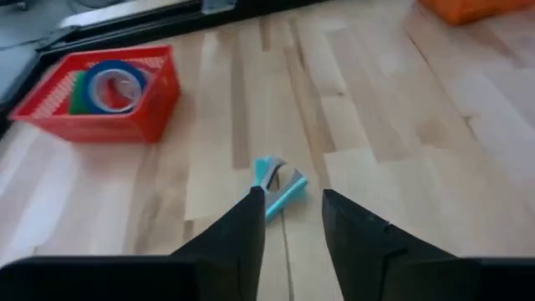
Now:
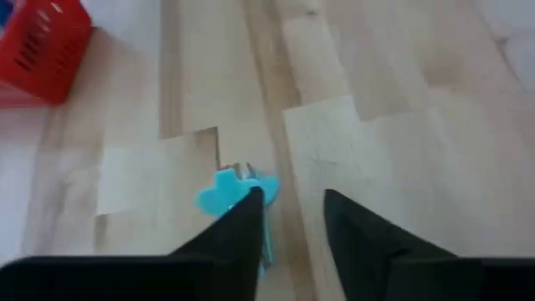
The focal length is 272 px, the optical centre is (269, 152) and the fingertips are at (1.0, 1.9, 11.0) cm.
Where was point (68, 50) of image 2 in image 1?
[166, 107]
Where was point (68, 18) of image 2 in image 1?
[170, 87]
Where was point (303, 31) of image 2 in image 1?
[336, 105]
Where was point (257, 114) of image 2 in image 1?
[304, 156]
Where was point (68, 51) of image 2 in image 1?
[166, 108]
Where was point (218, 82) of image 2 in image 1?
[275, 133]
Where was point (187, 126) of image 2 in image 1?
[253, 161]
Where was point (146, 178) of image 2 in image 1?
[223, 195]
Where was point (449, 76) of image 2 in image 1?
[436, 137]
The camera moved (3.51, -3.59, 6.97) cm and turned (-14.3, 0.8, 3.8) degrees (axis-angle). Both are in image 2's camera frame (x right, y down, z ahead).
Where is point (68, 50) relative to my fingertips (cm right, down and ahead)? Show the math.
In image 1: (166, 107)
Lens distortion: small
Without the rotation = (166, 107) rotated by (14.3, -0.8, -3.8) degrees = (148, 40)
Shift in x = 148 - 68 = 80 px
Pixels from centre = 148 - 269 = -121 px
Depth = (focal length * move right - pixels from centre * move ahead) / shift = (272 * 3.51 - (-121) * 6.97) / 80 = (954.72 - (-843.37)) / 80 = 1798.09 / 80 = 22.5 cm
Right of the camera ~ -17.0 cm
Down from the camera ~ -8.6 cm
From the fingertips = (right, down, depth) - fingertips = (-17.0, -8.6, 22.5) - (1.0, 1.9, 11.0) = (-18.0, -10.5, 11.5) cm
Between the fingers? no
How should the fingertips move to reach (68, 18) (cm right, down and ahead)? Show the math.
In image 1: (170, 87)
Lens distortion: small
Without the rotation = (170, 87) rotated by (14.3, -0.8, -3.8) degrees = (149, 16)
Shift in x = 149 - 68 = 81 px
Pixels from centre = 149 - 269 = -120 px
Depth = (focal length * move right - pixels from centre * move ahead) / shift = (272 * 3.51 - (-120) * 6.97) / 81 = (954.72 - (-836.4)) / 81 = 1791.12 / 81 = 22.1 cm
Right of the camera ~ -16.6 cm
Down from the camera ~ -11.1 cm
From the fingertips = (right, down, depth) - fingertips = (-16.6, -11.1, 22.1) - (1.0, 1.9, 11.0) = (-17.6, -13.0, 11.1) cm
Between the fingers? no
